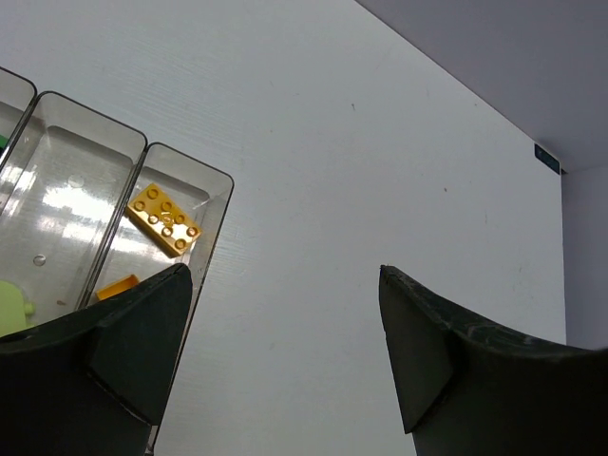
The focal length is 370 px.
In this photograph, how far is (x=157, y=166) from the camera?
35.3cm

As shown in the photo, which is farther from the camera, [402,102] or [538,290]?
[538,290]

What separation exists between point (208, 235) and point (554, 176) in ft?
2.626

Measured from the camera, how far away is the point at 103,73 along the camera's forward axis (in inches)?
13.53

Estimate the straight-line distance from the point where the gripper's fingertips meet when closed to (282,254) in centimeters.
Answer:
26.8

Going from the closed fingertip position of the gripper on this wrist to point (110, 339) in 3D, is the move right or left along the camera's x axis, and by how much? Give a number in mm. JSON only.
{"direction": "left", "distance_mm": 38}

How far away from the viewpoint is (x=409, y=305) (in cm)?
10.7

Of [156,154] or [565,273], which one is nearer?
[156,154]

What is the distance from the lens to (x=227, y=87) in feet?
1.346

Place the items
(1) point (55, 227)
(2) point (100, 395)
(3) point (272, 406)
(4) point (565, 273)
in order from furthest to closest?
(4) point (565, 273) > (3) point (272, 406) > (1) point (55, 227) > (2) point (100, 395)

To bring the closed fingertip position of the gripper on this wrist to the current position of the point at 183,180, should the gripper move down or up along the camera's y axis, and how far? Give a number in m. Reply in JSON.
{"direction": "up", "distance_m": 0.067}

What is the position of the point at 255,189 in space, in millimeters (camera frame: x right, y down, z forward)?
(-46, -46, 410)

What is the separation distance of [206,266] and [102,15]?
0.262 meters

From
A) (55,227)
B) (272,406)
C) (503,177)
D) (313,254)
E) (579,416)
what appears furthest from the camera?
(503,177)

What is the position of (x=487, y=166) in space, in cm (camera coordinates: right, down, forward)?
(34.3, -11.7, 66.6)

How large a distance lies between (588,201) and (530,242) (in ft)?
0.800

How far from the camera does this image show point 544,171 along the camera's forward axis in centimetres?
78.3

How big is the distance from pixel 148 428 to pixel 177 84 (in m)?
0.352

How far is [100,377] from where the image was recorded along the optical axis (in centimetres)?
8.1

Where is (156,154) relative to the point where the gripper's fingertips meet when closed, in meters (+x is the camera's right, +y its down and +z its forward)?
(-0.118, -0.084, 0.176)

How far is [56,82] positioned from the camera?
12.69 inches

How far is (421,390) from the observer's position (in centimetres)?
9.8

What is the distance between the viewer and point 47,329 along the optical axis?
3.26 inches

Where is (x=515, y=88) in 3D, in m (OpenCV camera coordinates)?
(0.386, -0.253, 0.652)

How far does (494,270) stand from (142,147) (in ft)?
1.906

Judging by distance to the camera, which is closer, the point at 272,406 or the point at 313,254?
the point at 272,406

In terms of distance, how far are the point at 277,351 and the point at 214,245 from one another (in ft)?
0.490
